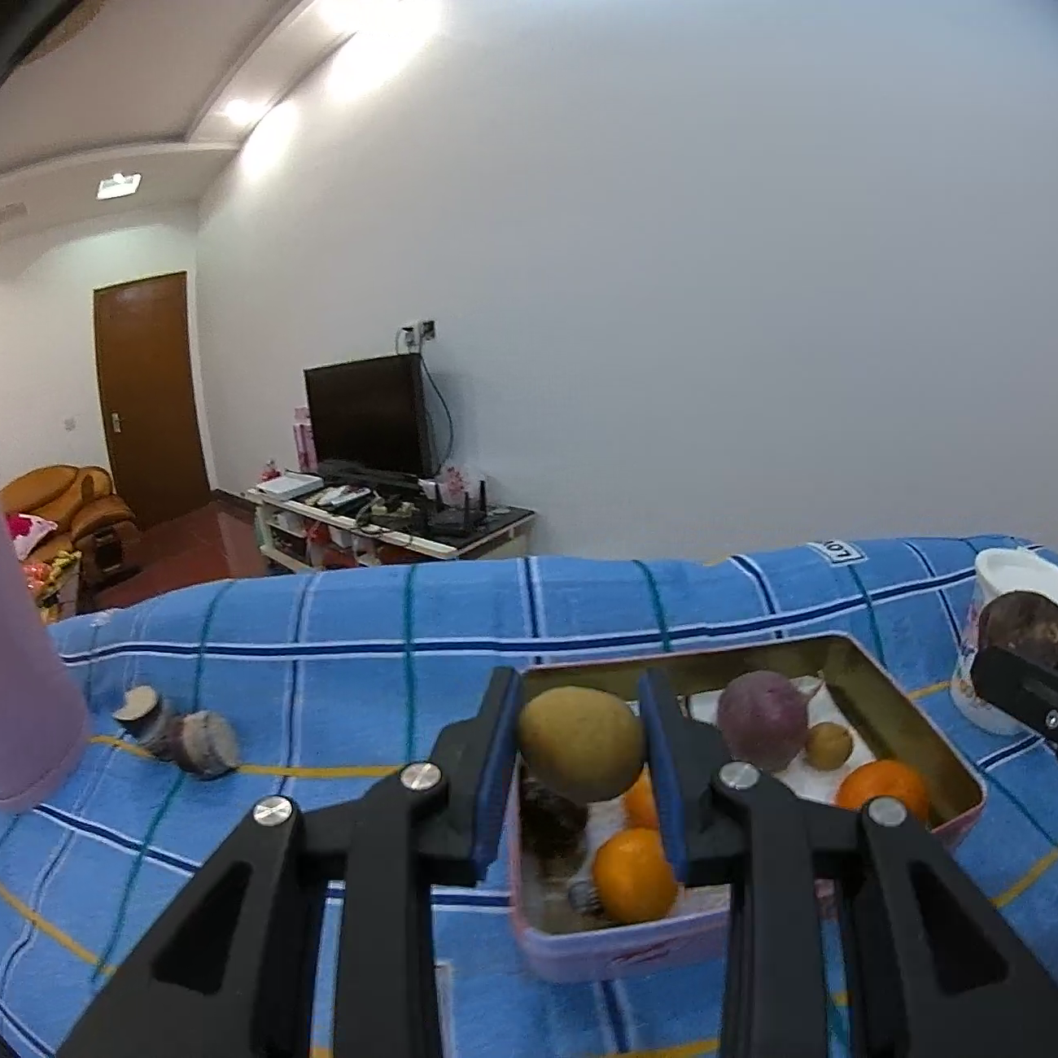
Give me the direct distance from the purple round fruit at (761, 721) to the dark brown fruit at (553, 815).
1) 4.2 in 2) 8.4 in
Answer: 1
Which one is closer to the lens, the small tan fruit at (830, 745) or the yellow-green oval fruit at (582, 743), in this image?
1) the yellow-green oval fruit 2) the small tan fruit
Answer: 1
Camera-wise, the blue checked cloth or the purple round fruit at (761, 721), which is closer?
1) the purple round fruit 2) the blue checked cloth
Answer: 1
